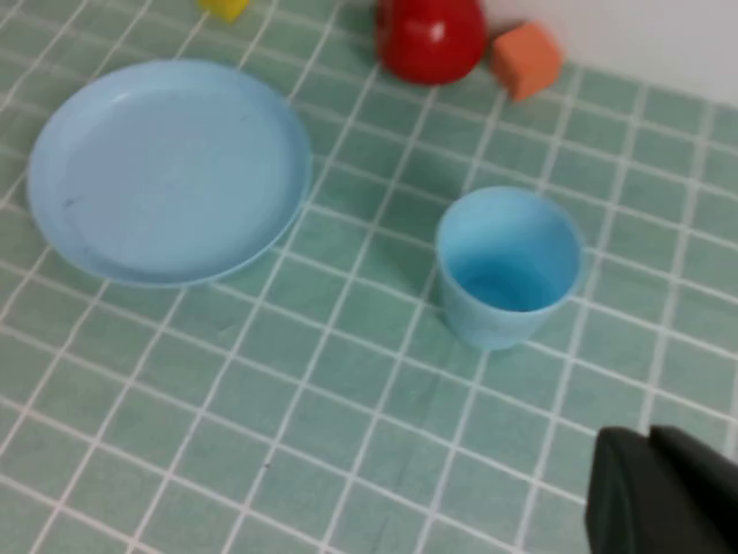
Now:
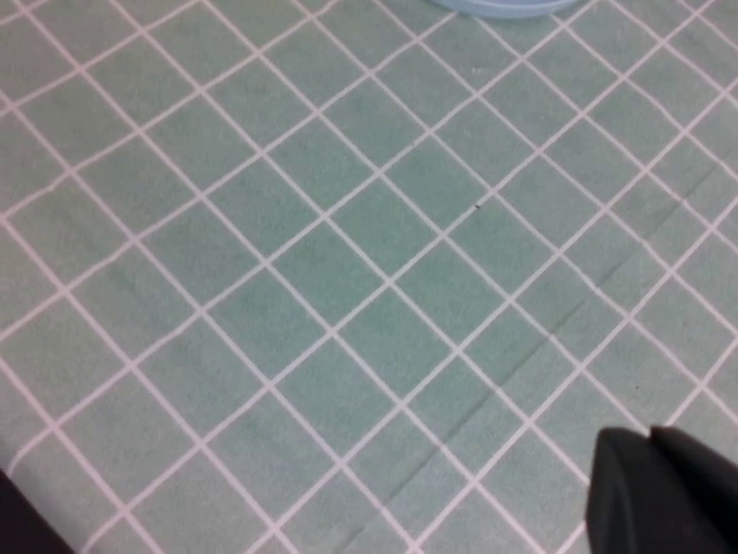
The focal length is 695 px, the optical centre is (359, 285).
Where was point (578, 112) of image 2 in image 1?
[324, 329]
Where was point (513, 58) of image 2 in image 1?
[251, 305]
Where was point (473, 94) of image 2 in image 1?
[228, 356]
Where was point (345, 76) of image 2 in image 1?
[108, 395]
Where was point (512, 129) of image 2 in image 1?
[273, 374]
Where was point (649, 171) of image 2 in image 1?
[404, 356]
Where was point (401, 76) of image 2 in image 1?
[159, 370]
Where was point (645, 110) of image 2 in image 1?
[380, 299]
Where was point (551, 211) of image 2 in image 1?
[331, 437]
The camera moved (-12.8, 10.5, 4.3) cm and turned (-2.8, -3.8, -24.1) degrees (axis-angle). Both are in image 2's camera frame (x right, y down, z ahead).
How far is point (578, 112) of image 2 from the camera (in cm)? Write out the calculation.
In image 1: (324, 329)
Lens distortion: small
Corrected for the turn = (324, 329) rotated by (2.8, 3.8, 24.1) degrees = (361, 287)
Shift in x = 361 - 578 = -217 px
Pixels from centre = 361 - 359 = 2 px
Depth = (focal length · move right - pixels from centre · move ahead) / shift = (695 · (-12.8) - 2 · 4.3) / (-217) = (-8896 - 8.6) / (-217) = -8904.6 / (-217) = 41.0 cm
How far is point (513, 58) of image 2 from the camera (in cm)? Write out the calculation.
In image 1: (251, 305)
Lens distortion: small
Corrected for the turn = (251, 305) rotated by (2.8, 3.8, 24.1) degrees = (305, 236)
Shift in x = 305 - 513 = -208 px
Pixels from centre = 305 - 359 = -54 px
Depth = (focal length · move right - pixels from centre · move ahead) / shift = (695 · (-12.8) - (-54) · 4.3) / (-208) = (-8896 - (-232.2)) / (-208) = -8663.8 / (-208) = 41.7 cm
